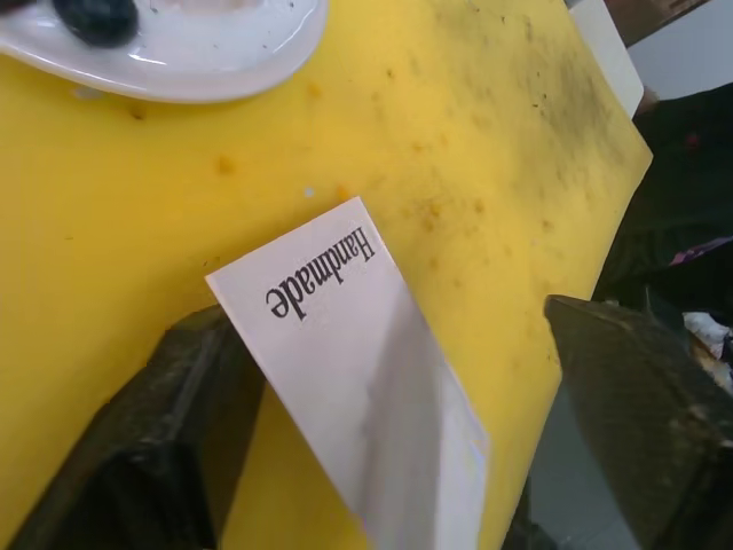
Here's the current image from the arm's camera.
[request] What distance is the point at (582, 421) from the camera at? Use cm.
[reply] Approximately 8.3 cm.
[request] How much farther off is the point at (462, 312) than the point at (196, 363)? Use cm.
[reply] About 9.5 cm.
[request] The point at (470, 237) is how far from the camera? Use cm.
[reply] Looks like 17.8 cm.
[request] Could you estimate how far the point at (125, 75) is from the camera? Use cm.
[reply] Looks like 9.0 cm.
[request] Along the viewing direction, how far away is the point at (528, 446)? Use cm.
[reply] I'd say 17.0 cm.
